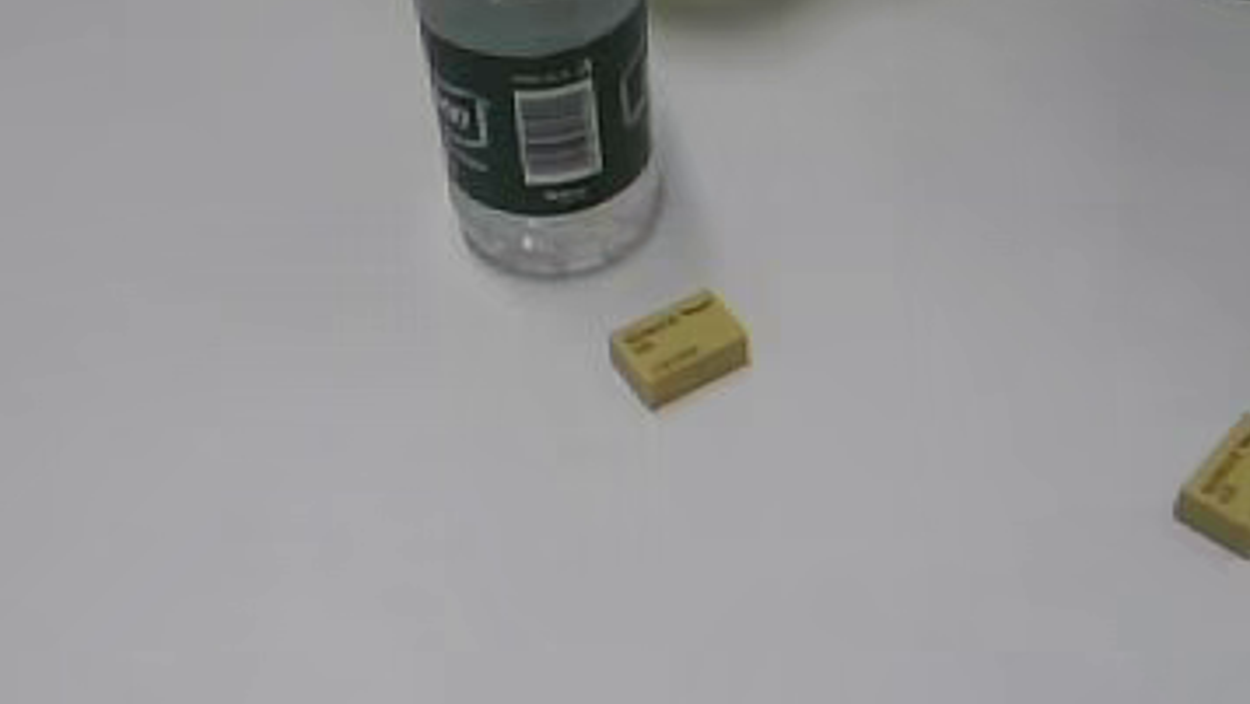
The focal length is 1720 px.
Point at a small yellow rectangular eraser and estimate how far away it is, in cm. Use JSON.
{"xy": [688, 341], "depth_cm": 45.0}
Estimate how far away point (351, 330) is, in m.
0.473
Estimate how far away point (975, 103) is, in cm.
52.4
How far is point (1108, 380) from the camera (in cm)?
45.3
